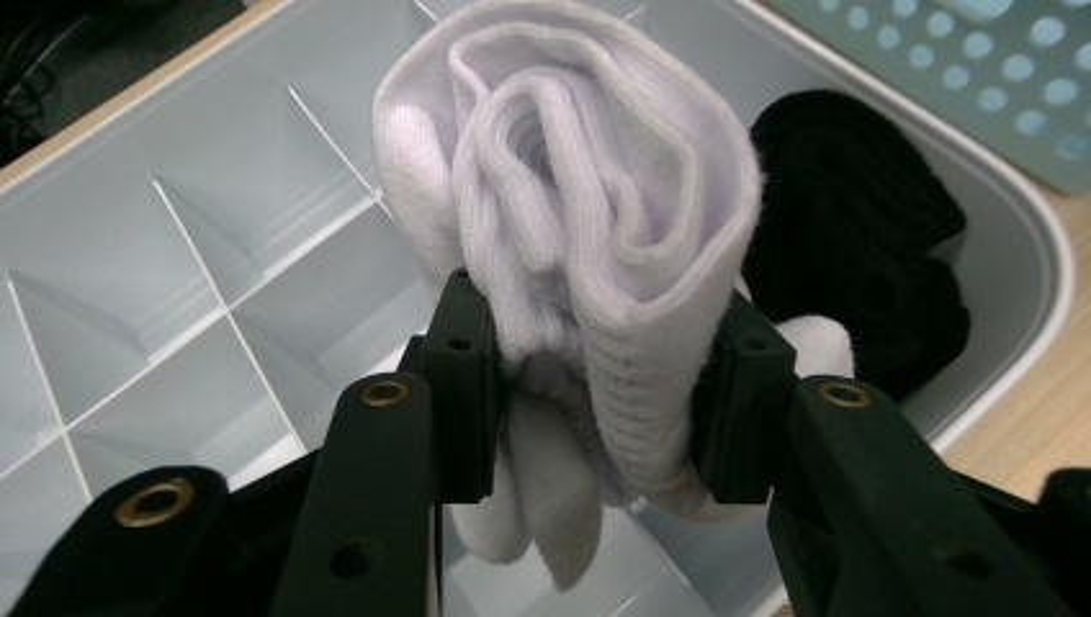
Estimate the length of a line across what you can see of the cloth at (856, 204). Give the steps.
Physical span ~ 7.0 cm
Opposite edges: (856, 101), (856, 358)
Span in pixels = 358 - 101 = 257 px
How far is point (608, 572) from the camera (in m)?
0.18
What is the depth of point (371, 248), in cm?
20.3
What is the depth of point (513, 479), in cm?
9.6
